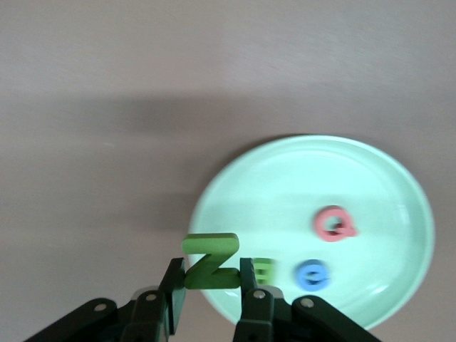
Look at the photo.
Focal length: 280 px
Find the true width of the blue letter at x=313, y=273.
About 3.1 cm
What is the distance between the camera and the partly hidden green letter at x=263, y=271?
About 26.1 cm
What's the depth to the red letter at x=334, y=223?
About 24.5 cm
